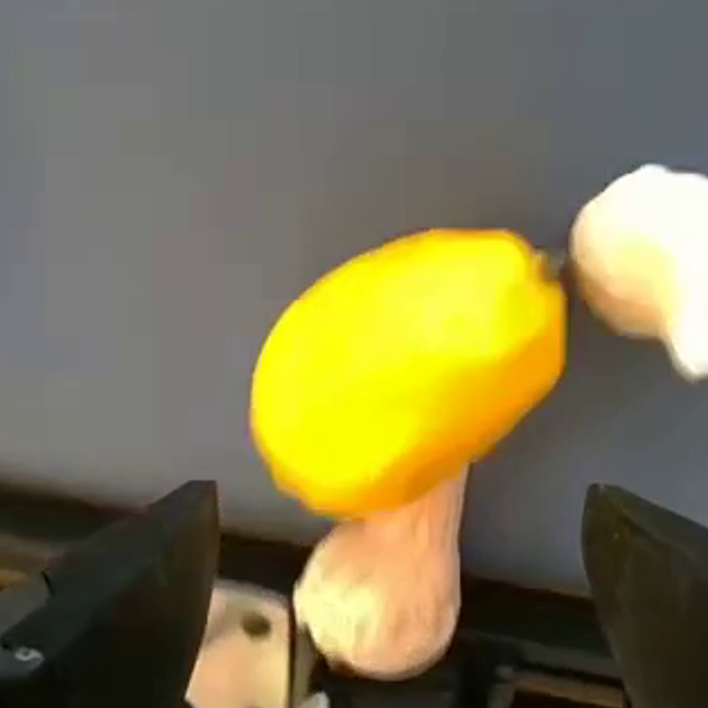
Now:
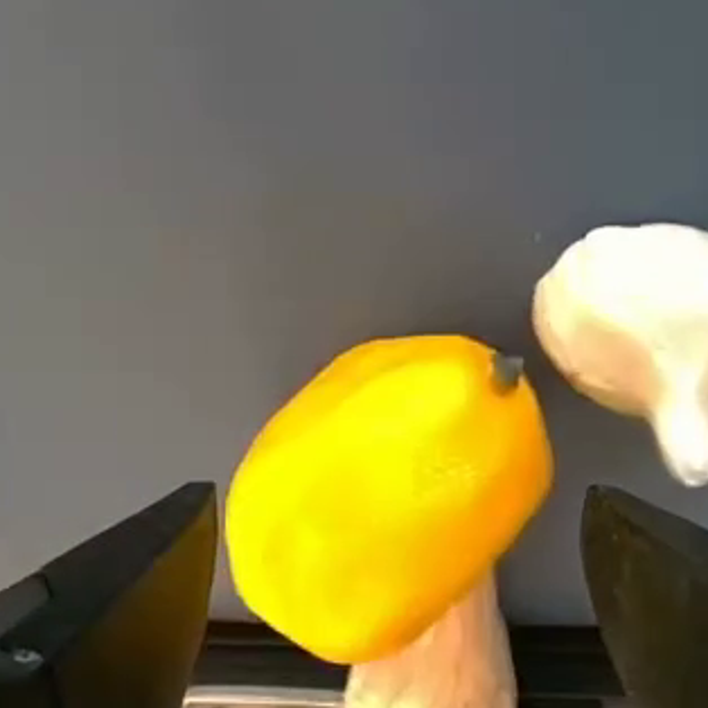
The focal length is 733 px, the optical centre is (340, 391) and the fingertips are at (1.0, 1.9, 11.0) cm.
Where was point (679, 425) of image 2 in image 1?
[689, 328]
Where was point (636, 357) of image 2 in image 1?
[660, 274]
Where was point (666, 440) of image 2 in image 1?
[676, 339]
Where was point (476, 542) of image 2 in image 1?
[491, 407]
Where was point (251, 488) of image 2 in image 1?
[291, 332]
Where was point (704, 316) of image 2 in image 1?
out of view
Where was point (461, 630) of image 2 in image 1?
[429, 531]
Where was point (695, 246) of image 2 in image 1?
out of view
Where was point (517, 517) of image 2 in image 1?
[529, 395]
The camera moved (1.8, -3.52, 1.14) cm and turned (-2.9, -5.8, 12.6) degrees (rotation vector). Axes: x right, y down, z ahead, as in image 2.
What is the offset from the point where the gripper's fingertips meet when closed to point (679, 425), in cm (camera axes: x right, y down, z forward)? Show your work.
In image 1: (689, 328)
Lens distortion: small
Corrected for the turn = (689, 328) rotated by (2.9, 5.8, -12.6) degrees = (760, 198)
Disparity in y = 198 - 425 = -227 px
Pixels from centre = 198 - 391 = -193 px
Depth = (focal length · move down - pixels from centre · move ahead) / disparity = (733 · (-3.52) - (-193) · 1.14) / (-227) = (-2580.16 - (-220.02)) / (-227) = -2360.14 / (-227) = 10.4 cm
Right of the camera = (x - centre x) · depth / focal length = (679 - 340) · 10.4 / 733 = 4.8 cm
Down from the camera = (y - centre y) · depth / focal length = (425 - 391) · 10.4 / 733 = 0.5 cm
Offset = (right, down, depth) - fingertips = (4.8, 0.5, 10.4) - (1.0, 1.9, 11.0) = (3.8, -1.4, -0.6) cm
Is that point where the fingertips would close? maybe
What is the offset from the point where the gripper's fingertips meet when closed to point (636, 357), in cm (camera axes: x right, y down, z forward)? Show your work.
In image 1: (660, 274)
Lens distortion: small
Corrected for the turn = (660, 274) rotated by (2.9, 5.8, -12.6) degrees = (716, 149)
Disparity in y = 149 - 357 = -208 px
Pixels from centre = 149 - 391 = -242 px
Depth = (focal length · move down - pixels from centre · move ahead) / disparity = (733 · (-3.52) - (-242) · 1.14) / (-208) = (-2580.16 - (-275.88)) / (-208) = -2304.28 / (-208) = 11.1 cm
Right of the camera = (x - centre x) · depth / focal length = (636 - 340) · 11.1 / 733 = 4.5 cm
Down from the camera = (y - centre y) · depth / focal length = (357 - 391) · 11.1 / 733 = -0.5 cm
Offset = (right, down, depth) - fingertips = (4.5, -0.5, 11.1) - (1.0, 1.9, 11.0) = (3.5, -2.4, 0.1) cm
Is that point where the fingertips would close? no
